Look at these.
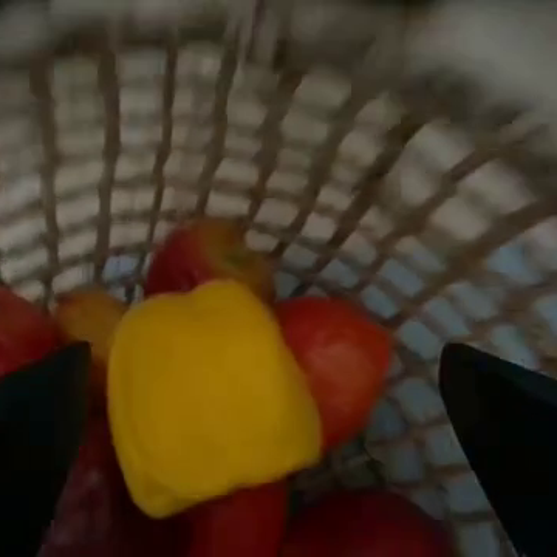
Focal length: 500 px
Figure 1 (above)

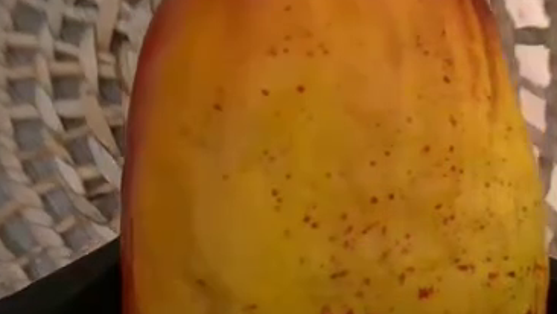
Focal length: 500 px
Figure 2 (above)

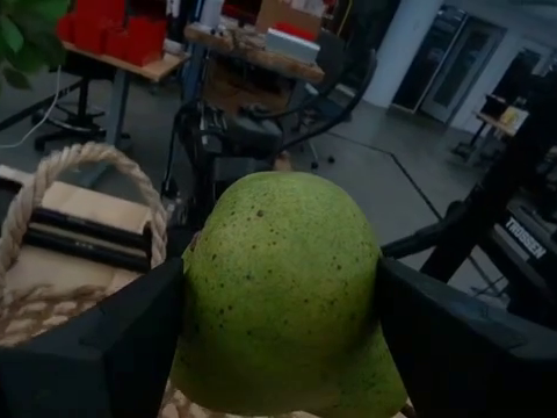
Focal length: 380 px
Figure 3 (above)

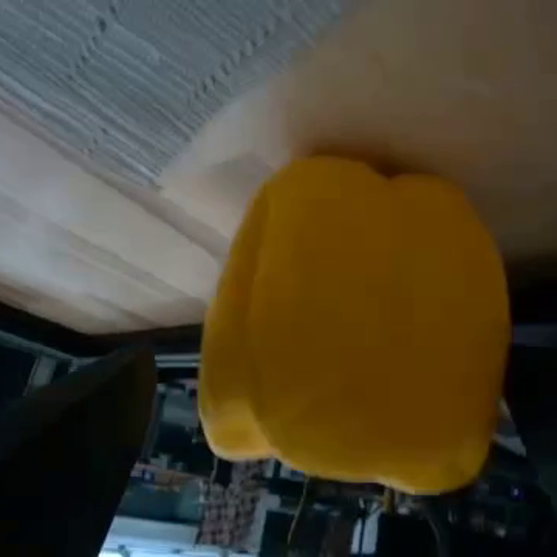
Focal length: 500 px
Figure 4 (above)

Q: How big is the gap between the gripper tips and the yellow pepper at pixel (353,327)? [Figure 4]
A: I estimate 12 mm.
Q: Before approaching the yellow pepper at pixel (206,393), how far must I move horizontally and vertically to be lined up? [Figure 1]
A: It needs 17 mm left and 26 mm down.
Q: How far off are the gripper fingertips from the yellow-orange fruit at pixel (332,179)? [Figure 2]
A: roughly 47 mm
